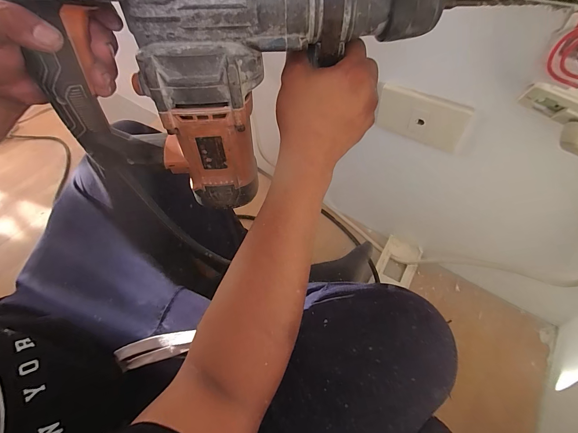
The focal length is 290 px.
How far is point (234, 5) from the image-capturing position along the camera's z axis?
21.2 cm

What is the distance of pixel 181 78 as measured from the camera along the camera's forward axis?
241mm

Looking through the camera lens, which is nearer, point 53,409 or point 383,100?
point 53,409

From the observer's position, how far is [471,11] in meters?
0.298

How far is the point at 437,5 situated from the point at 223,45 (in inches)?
6.91

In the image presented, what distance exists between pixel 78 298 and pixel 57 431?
0.622ft

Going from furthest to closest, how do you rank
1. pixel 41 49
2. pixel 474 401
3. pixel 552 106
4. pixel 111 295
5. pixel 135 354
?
pixel 474 401
pixel 111 295
pixel 135 354
pixel 552 106
pixel 41 49

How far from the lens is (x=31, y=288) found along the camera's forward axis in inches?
16.94

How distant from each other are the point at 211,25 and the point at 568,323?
0.645 m

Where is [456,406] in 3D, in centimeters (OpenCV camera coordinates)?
(27.4, 31.0, 48.9)

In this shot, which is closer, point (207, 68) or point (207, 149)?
point (207, 68)

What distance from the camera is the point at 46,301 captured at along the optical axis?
42.1 centimetres

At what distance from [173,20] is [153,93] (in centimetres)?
6.0

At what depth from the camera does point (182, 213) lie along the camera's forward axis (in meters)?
0.518

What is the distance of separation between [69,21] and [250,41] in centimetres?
14.3

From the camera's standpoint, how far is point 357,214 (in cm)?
69.0

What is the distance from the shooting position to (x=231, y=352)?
0.839 feet

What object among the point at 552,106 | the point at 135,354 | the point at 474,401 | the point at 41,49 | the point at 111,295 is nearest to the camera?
the point at 41,49

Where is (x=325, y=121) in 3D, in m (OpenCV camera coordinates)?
(0.032, -0.083, 0.249)

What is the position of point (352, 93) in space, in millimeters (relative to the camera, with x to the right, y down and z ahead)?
(55, -107, 245)

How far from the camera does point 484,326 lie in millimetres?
527

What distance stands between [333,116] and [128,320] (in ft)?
1.194

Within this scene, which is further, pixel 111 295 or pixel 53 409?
pixel 111 295
